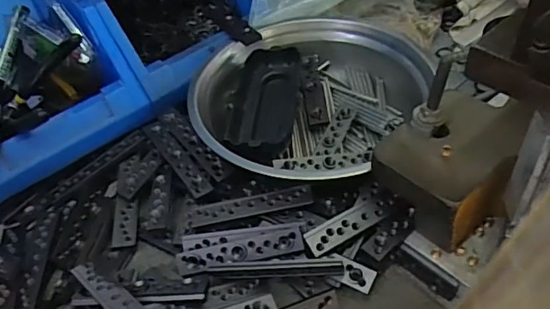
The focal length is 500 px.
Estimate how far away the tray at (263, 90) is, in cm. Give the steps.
Edges: (278, 49), (255, 147)
Real size ≈ 8.5 cm
Size in the image = √((278 − 255)² + (147 − 49)²) = 101 px
Distance = focal length × real size / size in the image = 500 × 8.5 / 101 = 42.1 cm
